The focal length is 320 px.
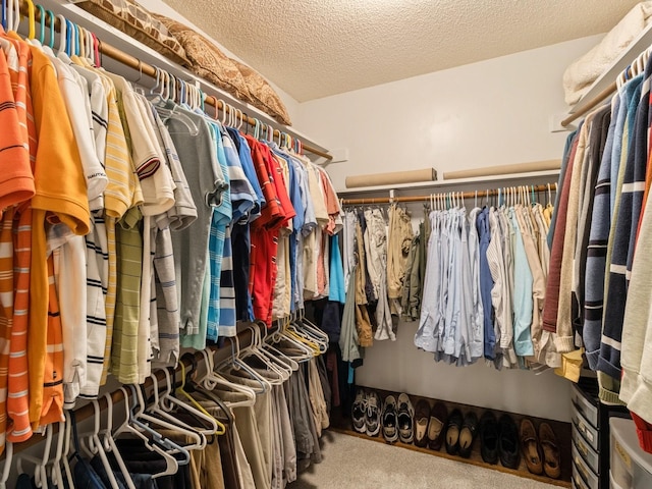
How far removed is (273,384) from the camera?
4.56ft

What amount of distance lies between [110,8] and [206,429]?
1.34 meters

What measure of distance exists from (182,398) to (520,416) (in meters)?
2.01

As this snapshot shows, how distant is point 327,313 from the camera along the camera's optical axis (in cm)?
207

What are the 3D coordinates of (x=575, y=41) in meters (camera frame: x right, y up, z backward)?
(1.45, 1.18, -1.89)

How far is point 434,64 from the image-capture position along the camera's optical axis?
215cm

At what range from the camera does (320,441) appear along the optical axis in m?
2.18

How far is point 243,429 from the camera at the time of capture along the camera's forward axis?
134cm

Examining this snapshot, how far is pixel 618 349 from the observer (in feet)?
2.22

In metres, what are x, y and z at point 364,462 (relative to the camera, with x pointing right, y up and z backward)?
(0.23, -1.30, -1.95)

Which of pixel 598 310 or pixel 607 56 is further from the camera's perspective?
pixel 607 56

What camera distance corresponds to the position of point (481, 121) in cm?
211

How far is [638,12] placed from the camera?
138 cm

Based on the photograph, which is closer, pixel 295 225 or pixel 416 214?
pixel 295 225

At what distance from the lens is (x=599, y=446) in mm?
1414

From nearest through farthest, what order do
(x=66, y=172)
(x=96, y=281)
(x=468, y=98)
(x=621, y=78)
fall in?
1. (x=66, y=172)
2. (x=96, y=281)
3. (x=621, y=78)
4. (x=468, y=98)

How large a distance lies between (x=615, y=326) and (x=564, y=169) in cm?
62

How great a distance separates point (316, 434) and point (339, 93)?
7.69 ft

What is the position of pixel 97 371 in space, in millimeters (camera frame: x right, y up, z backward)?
(-518, -287, -735)

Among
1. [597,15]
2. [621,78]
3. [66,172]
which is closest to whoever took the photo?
[66,172]

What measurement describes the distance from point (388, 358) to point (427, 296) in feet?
2.52

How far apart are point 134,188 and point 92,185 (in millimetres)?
128

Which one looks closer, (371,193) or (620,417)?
(620,417)
